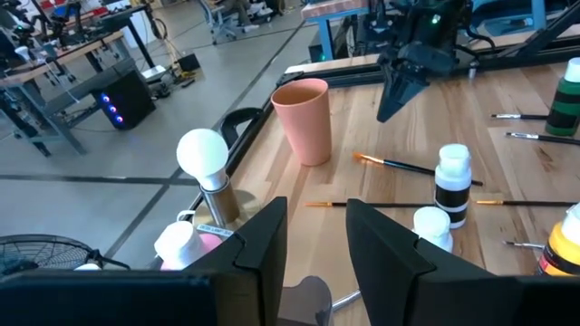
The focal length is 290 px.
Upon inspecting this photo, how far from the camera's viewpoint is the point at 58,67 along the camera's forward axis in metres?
2.645

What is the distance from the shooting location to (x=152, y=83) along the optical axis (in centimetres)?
380.0

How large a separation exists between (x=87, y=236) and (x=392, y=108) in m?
2.146

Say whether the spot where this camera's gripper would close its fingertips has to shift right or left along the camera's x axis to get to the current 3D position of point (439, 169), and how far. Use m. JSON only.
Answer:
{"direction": "right", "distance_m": 0.142}

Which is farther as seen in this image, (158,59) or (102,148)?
(158,59)

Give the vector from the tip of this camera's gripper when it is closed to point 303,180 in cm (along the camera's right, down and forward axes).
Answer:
(0.8, 0.5, 35.6)

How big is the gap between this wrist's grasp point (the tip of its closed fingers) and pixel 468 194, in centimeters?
26.0

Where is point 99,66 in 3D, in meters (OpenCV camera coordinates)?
(-2.245, -1.155, 3.386)

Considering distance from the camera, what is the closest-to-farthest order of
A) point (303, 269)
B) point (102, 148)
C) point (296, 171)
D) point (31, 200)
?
point (303, 269) → point (296, 171) → point (31, 200) → point (102, 148)

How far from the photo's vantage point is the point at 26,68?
8.365ft

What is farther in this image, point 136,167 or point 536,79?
point 136,167

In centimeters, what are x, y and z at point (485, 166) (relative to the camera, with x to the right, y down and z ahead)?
(26.1, 0.1, 39.3)

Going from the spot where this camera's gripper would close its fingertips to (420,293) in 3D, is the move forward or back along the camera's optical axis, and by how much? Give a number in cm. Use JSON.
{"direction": "back", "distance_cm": 5.3}

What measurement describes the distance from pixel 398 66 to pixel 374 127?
174 mm

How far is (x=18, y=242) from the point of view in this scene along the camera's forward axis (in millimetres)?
1090

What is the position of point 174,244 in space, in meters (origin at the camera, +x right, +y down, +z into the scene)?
(-0.077, 0.052, 0.191)

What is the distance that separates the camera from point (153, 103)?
3.615 m

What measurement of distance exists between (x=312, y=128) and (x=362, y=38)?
137 millimetres

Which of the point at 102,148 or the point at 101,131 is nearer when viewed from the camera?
the point at 102,148

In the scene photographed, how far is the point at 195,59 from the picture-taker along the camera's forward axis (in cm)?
426.1

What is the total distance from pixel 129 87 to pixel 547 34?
11.398ft

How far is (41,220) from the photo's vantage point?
7.148 ft

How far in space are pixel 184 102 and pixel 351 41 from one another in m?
2.011

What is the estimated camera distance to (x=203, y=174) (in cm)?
33.9

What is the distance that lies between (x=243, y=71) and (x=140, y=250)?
8.894 feet

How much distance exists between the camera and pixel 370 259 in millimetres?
81

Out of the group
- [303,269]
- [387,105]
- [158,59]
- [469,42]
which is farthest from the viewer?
[158,59]
